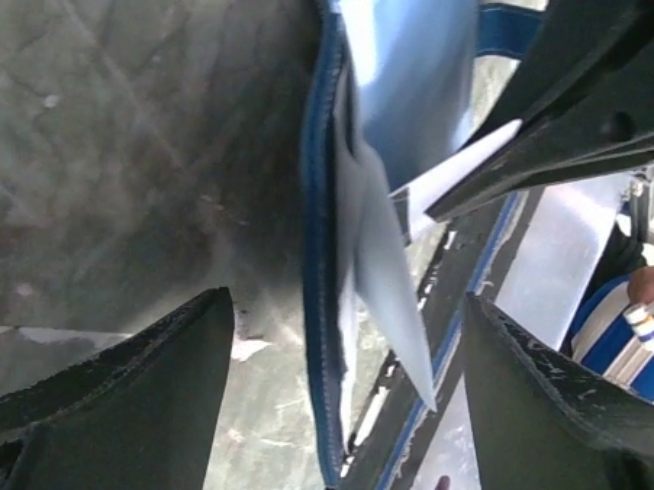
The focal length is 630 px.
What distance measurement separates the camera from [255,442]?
221 millimetres

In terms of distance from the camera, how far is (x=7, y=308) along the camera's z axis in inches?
4.76

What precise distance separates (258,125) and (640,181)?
2.335 ft

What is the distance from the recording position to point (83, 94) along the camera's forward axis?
0.381 ft

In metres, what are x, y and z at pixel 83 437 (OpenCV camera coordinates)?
(-0.028, 0.022, 0.074)

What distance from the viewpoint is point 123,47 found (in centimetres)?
11.9

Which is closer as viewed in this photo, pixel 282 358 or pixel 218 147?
pixel 218 147

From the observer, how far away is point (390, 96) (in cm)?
18.2

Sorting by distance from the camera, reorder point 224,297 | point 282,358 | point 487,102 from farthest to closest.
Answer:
1. point 487,102
2. point 282,358
3. point 224,297

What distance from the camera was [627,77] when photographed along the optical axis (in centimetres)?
14.4

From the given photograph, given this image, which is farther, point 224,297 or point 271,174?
point 271,174

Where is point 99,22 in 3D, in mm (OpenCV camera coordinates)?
(-40, -40, 113)

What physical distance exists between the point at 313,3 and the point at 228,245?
65mm

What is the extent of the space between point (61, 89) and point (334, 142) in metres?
0.067

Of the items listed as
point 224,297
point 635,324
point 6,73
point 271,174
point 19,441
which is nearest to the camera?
point 19,441

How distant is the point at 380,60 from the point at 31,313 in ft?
0.350

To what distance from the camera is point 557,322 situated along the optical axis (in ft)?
2.175

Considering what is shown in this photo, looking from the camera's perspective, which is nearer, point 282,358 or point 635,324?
point 282,358

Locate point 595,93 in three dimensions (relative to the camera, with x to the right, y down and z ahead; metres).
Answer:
(0.068, -0.038, 0.153)

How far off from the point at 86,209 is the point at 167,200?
2.0 cm

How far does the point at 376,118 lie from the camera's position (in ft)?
0.596

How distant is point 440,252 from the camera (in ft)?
0.967

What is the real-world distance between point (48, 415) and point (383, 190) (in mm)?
106
